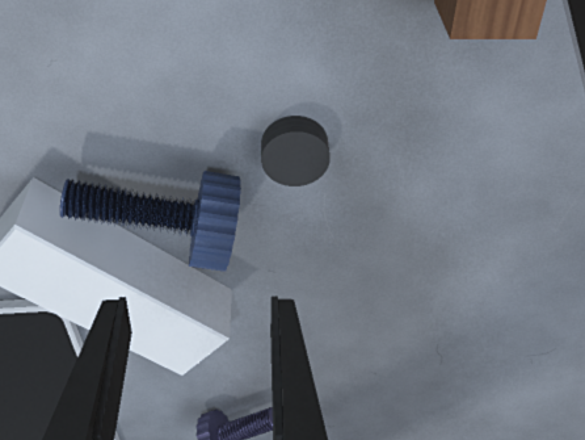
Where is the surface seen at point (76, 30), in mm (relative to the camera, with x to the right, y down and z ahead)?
(-77, -67, 246)

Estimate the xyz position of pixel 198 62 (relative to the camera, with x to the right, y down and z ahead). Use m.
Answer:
(-0.034, -0.058, 0.257)

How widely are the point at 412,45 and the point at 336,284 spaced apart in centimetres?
12.6

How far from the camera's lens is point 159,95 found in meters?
0.27

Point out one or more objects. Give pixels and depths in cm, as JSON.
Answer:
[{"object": "cap", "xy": [295, 151], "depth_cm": 27.2}, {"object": "bolt", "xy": [198, 218], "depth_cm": 26.5}, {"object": "phone", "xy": [11, 368], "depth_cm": 36.2}]

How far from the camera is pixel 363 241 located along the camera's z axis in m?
0.32

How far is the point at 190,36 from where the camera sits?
0.25 meters

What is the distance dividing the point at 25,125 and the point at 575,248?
0.24 m

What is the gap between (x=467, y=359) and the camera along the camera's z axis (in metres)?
0.38

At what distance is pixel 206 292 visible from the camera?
1.061 feet

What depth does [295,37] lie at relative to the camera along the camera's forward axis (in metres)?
0.25

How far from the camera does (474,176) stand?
0.30 metres

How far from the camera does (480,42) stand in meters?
0.26

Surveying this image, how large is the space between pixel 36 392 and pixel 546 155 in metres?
0.28
